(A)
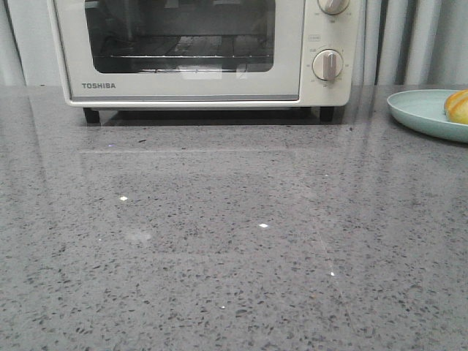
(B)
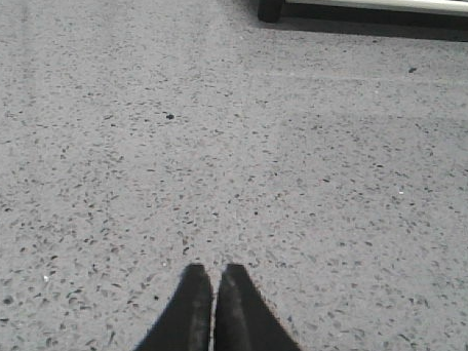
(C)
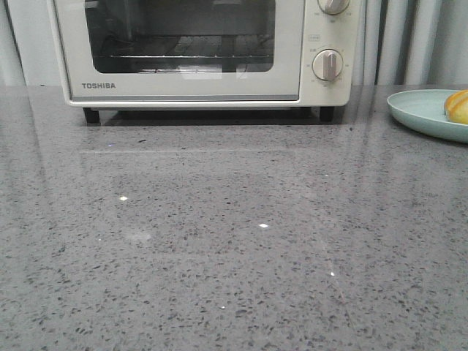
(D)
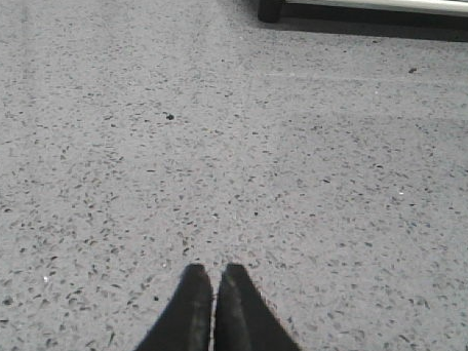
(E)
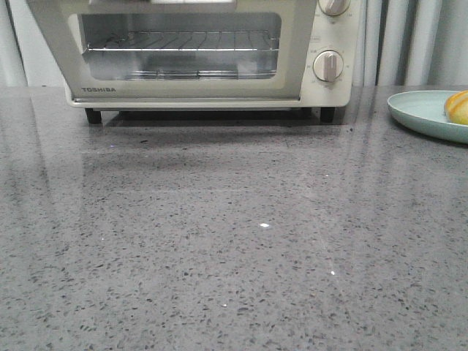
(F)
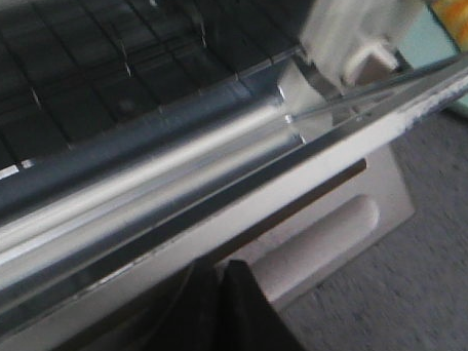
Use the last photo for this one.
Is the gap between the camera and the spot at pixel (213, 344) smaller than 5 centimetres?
No
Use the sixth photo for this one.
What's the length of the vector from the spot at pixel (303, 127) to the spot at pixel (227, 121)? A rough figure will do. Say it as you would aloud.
Four centimetres
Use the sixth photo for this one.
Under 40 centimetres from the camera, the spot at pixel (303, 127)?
Yes
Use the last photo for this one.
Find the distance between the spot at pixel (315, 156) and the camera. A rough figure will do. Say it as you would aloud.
Fifteen centimetres
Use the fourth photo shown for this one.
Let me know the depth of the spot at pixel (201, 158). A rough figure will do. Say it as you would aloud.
Twenty-four centimetres
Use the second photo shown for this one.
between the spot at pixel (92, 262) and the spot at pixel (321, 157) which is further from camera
The spot at pixel (321, 157)
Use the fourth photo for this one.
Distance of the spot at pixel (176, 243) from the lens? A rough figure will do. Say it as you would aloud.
Nineteen centimetres
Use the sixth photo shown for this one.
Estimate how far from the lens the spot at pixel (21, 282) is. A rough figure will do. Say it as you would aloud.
Twenty-one centimetres
